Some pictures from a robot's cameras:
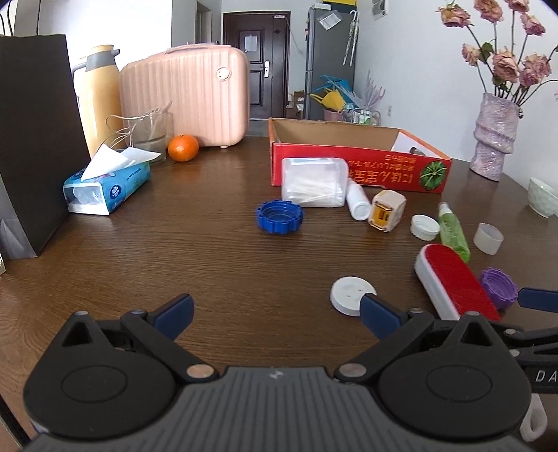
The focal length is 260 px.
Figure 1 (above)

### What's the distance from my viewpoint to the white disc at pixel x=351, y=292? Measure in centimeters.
About 21.6 cm.

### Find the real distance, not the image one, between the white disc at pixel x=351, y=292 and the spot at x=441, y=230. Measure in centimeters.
About 17.0 cm.

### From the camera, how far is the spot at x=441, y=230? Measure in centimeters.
About 28.6 cm.

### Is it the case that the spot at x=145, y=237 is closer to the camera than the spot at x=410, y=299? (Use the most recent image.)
No.

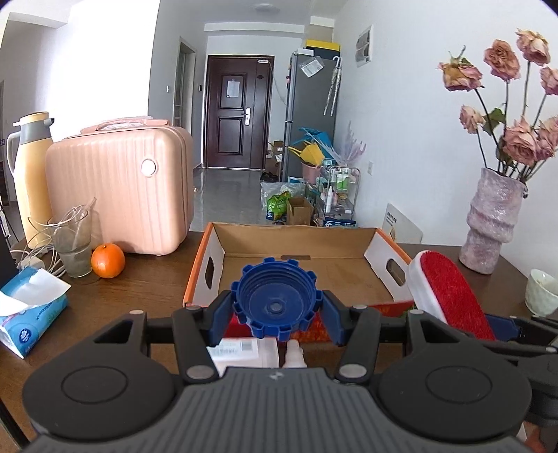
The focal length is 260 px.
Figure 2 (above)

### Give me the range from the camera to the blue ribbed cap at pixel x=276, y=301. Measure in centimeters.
About 15.0 cm.

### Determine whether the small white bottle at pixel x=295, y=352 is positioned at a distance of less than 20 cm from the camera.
No.

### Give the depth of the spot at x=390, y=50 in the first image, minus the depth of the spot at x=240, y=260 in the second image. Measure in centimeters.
105.4 cm.

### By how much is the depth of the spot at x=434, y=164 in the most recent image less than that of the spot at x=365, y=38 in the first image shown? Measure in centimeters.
100.3 cm.

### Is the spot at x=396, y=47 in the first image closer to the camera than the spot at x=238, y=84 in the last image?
Yes.

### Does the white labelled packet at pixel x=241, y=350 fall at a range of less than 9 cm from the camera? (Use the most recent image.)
No.

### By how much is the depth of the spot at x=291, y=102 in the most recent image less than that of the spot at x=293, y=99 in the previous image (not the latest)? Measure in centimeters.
133.2 cm.

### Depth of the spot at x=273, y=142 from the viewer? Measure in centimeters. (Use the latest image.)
About 406.8 cm.

